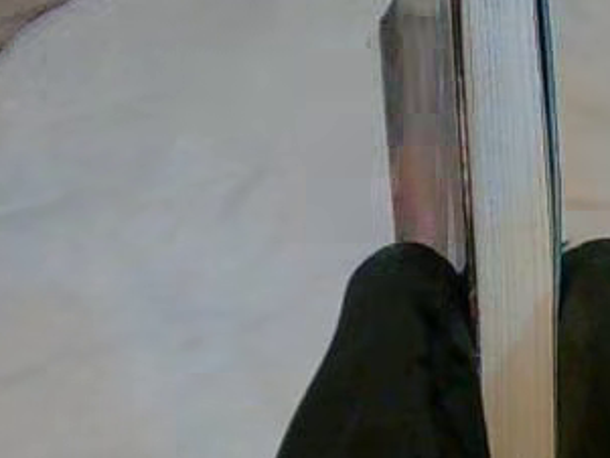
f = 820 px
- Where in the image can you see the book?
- column 477, row 29
